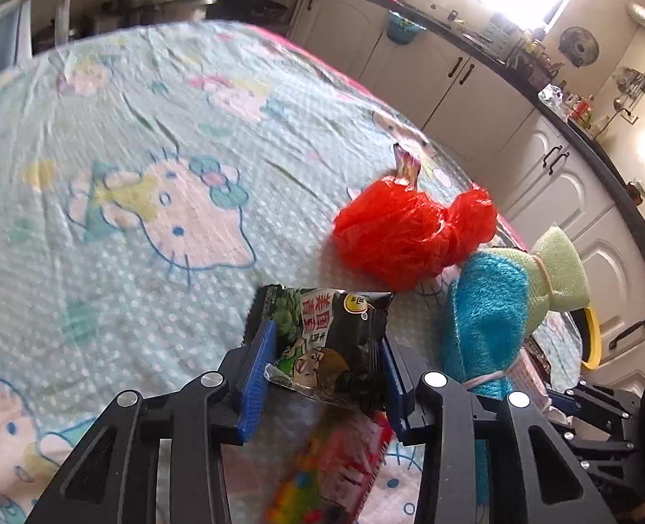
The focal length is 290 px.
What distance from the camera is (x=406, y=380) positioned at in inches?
3.12

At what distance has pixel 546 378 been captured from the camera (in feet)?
0.592

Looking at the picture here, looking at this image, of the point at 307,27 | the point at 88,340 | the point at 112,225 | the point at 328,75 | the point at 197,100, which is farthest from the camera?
the point at 307,27

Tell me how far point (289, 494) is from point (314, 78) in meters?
0.406

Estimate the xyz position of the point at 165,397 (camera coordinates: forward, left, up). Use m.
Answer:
(0.071, 0.047, -0.041)

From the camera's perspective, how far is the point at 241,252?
0.504 ft

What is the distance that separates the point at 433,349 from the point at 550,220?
3.114ft

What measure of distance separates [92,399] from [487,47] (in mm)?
2056

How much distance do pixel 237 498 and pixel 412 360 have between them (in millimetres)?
93

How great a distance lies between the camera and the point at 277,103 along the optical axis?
256mm

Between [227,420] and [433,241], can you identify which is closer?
[227,420]

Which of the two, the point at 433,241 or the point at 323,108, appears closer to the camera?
the point at 433,241

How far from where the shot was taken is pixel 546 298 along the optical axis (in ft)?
0.581

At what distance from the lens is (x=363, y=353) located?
0.321 ft

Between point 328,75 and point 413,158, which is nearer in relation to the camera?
point 413,158

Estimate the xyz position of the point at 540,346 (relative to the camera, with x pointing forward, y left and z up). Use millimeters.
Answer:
(216, -216, -84)

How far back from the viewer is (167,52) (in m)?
0.253

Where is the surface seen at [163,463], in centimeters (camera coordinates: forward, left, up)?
(8.3, 6.5, -8.3)

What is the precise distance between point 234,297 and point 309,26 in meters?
1.510

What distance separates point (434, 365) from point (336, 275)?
0.271 feet

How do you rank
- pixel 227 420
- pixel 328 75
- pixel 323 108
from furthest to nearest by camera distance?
pixel 328 75, pixel 323 108, pixel 227 420

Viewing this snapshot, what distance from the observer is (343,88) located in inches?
12.98

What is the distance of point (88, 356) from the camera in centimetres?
9.2
